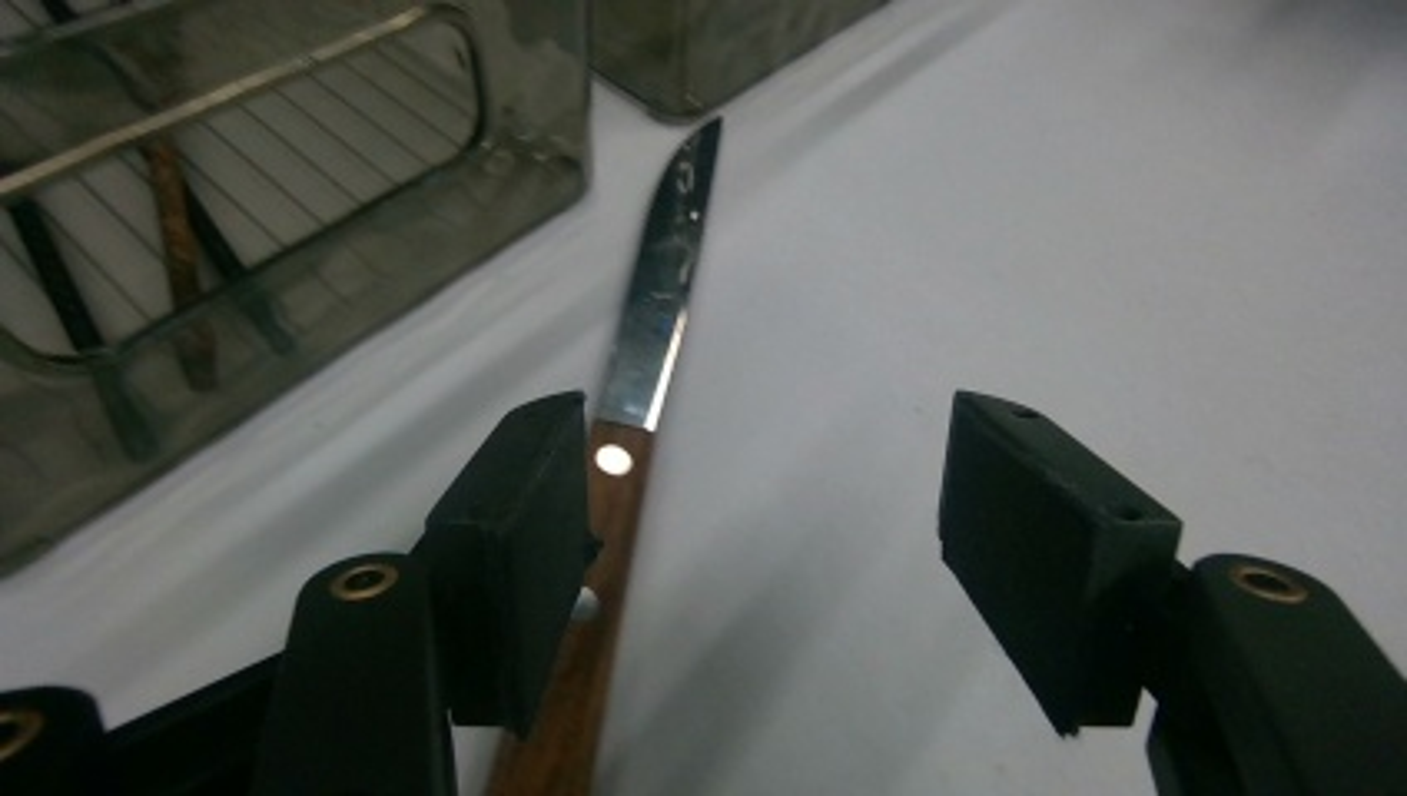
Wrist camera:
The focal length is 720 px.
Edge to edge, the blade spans 14 mm.
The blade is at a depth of 169 mm.
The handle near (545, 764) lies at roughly 111 mm from the camera.
